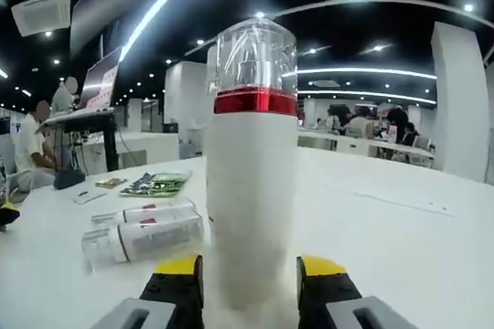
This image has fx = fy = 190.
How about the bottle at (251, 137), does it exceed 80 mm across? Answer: No
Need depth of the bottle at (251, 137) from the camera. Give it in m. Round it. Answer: 0.09 m
